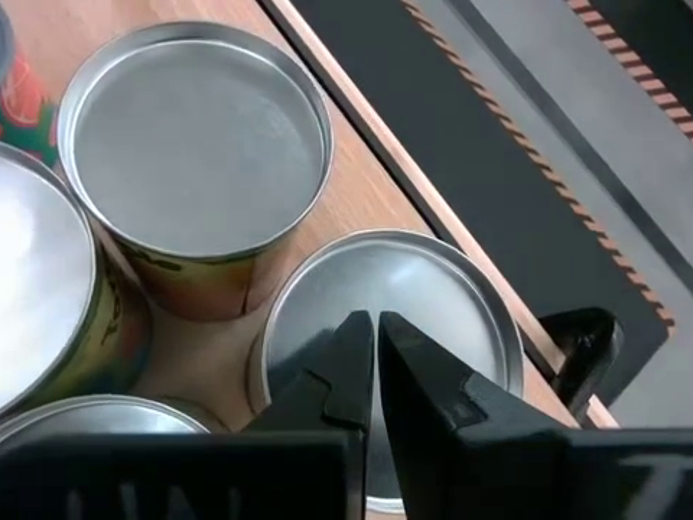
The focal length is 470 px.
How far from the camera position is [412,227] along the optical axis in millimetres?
235

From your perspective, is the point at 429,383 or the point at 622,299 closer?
the point at 429,383

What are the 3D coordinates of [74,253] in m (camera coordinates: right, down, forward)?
(-0.059, -0.001, 0.102)

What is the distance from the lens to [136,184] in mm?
108

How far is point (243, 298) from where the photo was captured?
0.170 metres

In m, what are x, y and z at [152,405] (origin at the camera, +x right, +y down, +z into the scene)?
(-0.041, 0.030, 0.098)

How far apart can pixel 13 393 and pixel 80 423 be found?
14 millimetres

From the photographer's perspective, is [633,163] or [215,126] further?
[633,163]

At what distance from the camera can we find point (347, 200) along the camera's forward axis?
0.761 feet

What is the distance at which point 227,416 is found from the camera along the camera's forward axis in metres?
0.194

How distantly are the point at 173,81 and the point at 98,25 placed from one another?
0.150m

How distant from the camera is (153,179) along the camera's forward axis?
0.109 meters

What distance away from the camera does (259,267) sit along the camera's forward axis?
5.33 inches

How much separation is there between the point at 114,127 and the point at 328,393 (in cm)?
8.4

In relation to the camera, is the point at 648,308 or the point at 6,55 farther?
the point at 648,308

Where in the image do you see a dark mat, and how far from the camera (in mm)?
(472, 159), 1338 mm

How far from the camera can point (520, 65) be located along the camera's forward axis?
1499mm

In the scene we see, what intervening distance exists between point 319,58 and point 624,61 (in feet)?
5.627
